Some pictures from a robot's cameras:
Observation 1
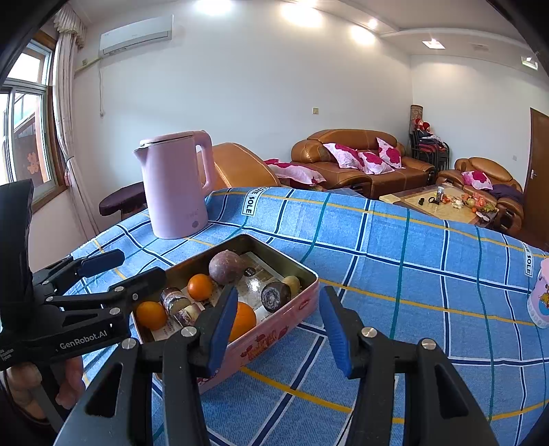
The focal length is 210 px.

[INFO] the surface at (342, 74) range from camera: 223 centimetres
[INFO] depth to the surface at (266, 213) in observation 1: 42 centimetres
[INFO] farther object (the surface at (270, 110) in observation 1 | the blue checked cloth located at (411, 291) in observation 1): The surface at (270, 110) in observation 1
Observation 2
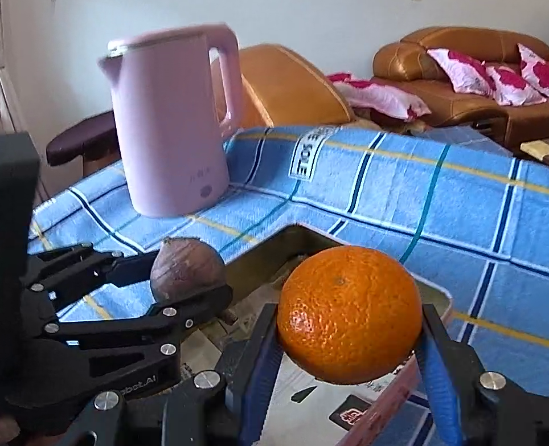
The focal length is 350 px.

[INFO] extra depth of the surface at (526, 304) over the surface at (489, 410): 17 centimetres
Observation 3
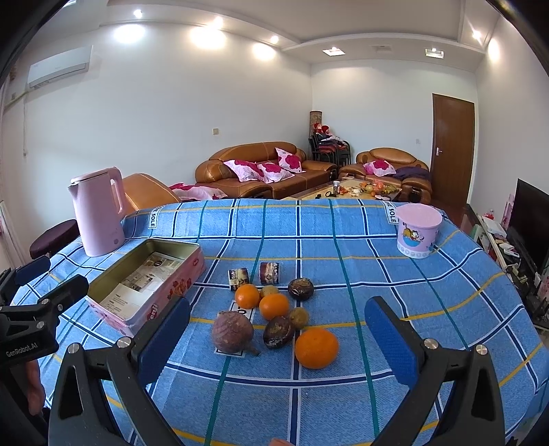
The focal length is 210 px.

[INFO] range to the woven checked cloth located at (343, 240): 44 centimetres
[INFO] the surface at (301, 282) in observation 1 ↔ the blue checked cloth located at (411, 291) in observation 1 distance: 16 centimetres
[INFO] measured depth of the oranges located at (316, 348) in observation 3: 19 centimetres
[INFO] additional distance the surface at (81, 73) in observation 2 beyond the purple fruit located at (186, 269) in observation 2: 158 centimetres
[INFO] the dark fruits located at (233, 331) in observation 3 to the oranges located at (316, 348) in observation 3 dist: 9 centimetres
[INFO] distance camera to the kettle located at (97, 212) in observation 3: 39 centimetres
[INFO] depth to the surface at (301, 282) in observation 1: 26 centimetres
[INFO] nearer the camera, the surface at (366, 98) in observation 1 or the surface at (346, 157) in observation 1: The surface at (346, 157) in observation 1
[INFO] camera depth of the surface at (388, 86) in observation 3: 288 centimetres
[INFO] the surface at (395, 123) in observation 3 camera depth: 312 centimetres
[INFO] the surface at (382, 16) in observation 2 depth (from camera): 212 centimetres
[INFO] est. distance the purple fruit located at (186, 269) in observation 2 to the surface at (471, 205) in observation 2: 26 centimetres
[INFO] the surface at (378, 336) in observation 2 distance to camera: 9 centimetres
